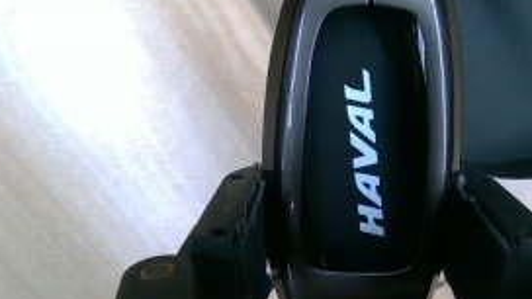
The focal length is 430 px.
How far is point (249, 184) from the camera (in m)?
0.084
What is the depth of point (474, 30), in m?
0.177
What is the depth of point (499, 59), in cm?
18.1
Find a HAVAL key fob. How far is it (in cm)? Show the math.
Position in the image: (362, 85)
Edge pixels: (265, 149), (458, 157)
Span in pixels = √((458 − 265)² + (157 − 149)²) = 193 px
Actual span ≈ 3.7 cm
Distance = focal length × actual span / span in pixels = 430 × 3.7 / 193 = 8.2 cm
